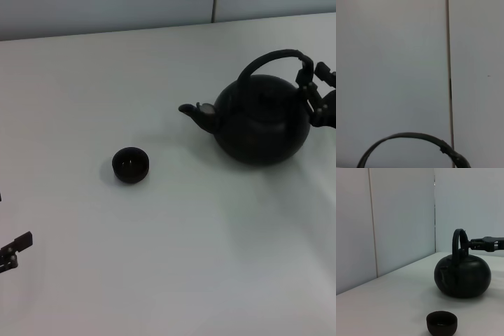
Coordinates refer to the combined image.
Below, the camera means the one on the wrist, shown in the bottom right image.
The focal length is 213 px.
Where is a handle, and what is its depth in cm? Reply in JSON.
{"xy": [457, 237], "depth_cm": 47.9}
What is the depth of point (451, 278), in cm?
46.0
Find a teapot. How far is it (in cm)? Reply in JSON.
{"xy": [462, 277], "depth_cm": 45.7}
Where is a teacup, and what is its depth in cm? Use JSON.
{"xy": [442, 321], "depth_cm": 37.6}
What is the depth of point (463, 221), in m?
0.910
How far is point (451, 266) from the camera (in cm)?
46.8
